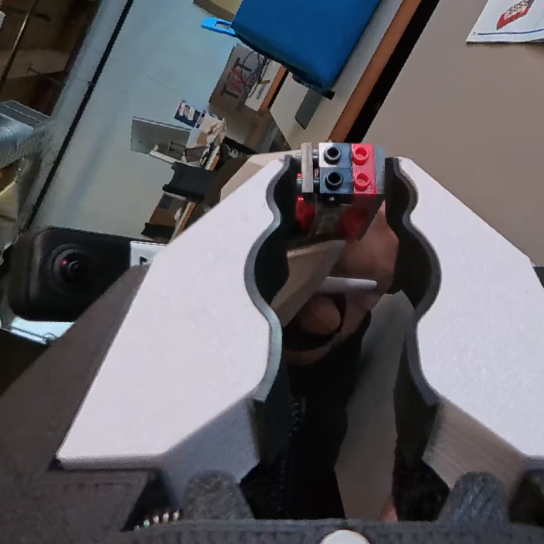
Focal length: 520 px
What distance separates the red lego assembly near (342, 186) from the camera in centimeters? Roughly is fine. Approx. 14 cm
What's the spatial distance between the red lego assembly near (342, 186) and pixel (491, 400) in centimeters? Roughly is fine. Approx. 8 cm
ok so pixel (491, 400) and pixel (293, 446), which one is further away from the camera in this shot Pixel (293, 446)
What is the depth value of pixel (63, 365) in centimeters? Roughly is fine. Approx. 8 cm
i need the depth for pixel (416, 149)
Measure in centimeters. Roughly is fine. Approx. 40 cm
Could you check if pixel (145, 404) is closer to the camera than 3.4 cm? No
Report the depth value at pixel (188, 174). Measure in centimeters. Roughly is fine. Approx. 167 cm
